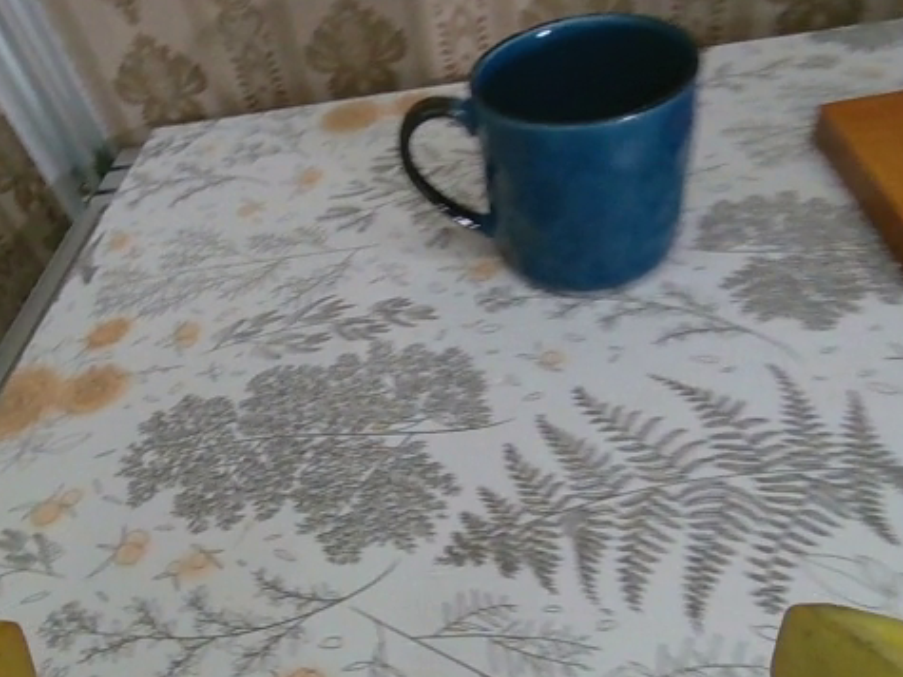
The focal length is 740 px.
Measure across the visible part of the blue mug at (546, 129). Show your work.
Actual span ≈ 11.1 cm
Edges: (535, 284), (555, 22)
Apparent span = √((555 - 535)² + (284 - 22)²) = 263 px
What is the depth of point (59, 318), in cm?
39.4
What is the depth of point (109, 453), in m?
0.319
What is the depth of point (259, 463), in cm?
29.9
